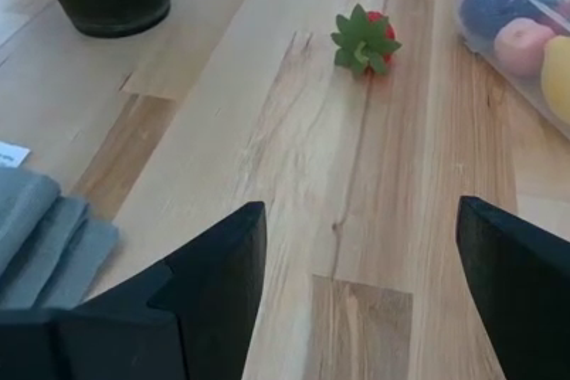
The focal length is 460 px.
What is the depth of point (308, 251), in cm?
19.2
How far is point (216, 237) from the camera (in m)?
0.084
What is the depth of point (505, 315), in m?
0.083
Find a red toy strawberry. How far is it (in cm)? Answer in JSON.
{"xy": [363, 36], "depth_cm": 25.3}
